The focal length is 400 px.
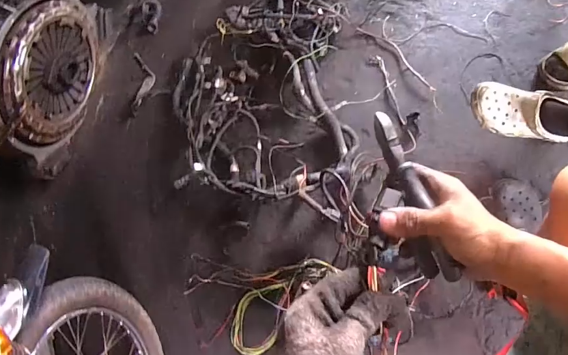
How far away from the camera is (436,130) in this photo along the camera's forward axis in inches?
36.00

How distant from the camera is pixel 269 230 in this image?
102.5cm

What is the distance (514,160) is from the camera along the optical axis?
0.832 meters

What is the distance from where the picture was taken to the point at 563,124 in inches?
27.31

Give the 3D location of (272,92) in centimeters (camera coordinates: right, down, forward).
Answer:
(-4.0, -23.0, 108.5)

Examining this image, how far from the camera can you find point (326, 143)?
0.986 m

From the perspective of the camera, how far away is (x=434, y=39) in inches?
38.66

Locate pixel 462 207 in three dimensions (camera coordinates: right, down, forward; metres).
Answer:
(0.133, 0.022, 0.280)

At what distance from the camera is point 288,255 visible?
3.227 ft

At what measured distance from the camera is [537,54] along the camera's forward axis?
863mm

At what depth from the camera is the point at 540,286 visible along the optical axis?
10.54 inches
